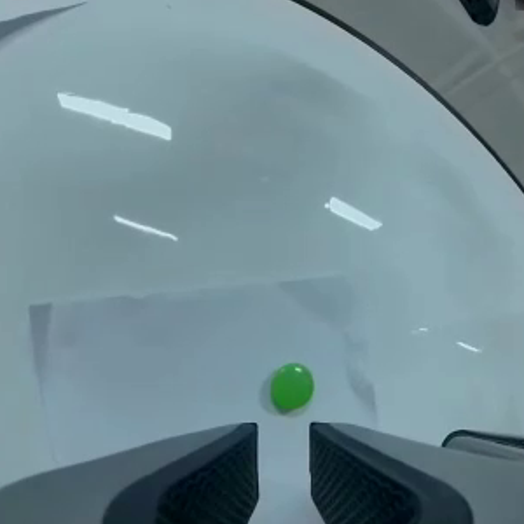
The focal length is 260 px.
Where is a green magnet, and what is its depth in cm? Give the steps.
Location: (292, 388)
Opposite edges: (292, 364), (292, 411)
Span in pixels = 411 − 364 = 47 px
Physical span ≈ 3.1 cm
Depth = focal length × physical span / span in pixels = 260 × 3.1 / 47 = 17.1 cm
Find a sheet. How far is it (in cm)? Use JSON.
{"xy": [151, 369], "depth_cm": 13.5}
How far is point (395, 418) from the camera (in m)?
0.201
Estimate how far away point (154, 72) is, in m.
0.154
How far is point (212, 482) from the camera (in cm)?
7.2
